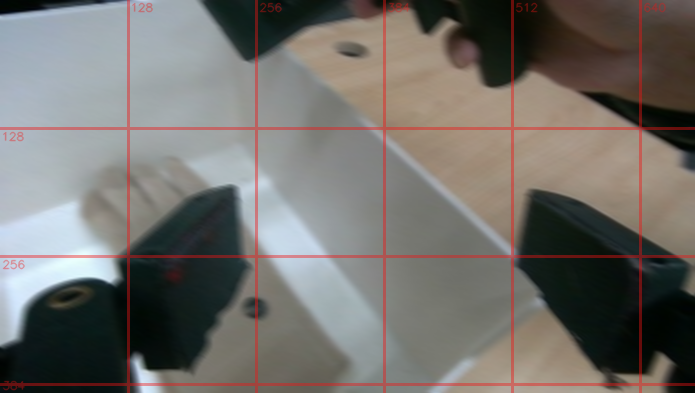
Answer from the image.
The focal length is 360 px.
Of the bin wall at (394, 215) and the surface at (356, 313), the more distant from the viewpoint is the surface at (356, 313).
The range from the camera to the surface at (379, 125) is 42.4 centimeters.
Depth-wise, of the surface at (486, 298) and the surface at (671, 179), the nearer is the surface at (486, 298).
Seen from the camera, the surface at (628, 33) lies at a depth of 14.0 centimeters.
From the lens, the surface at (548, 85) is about 54.3 centimeters away.
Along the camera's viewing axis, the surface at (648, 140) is 48.2 centimeters out.
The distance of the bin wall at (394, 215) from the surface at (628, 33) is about 12.8 centimeters.
